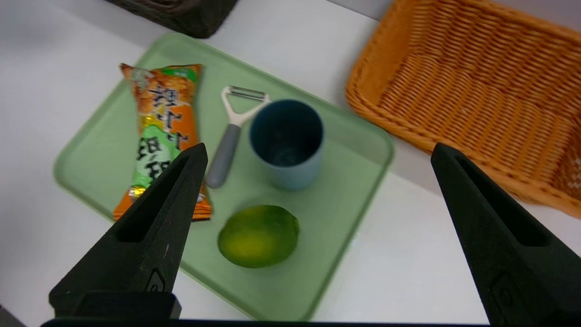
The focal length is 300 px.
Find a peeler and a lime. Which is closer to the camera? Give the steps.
Peeler: pixel (220, 165), depth ~ 36.0 cm
Lime: pixel (259, 233), depth ~ 29.1 cm
Compare the depths: 29.1 < 36.0
Closer to the camera: lime
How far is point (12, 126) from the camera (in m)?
0.413
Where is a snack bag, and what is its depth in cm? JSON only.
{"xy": [164, 85], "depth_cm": 35.1}
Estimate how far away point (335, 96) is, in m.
0.405
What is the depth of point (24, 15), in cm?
47.8
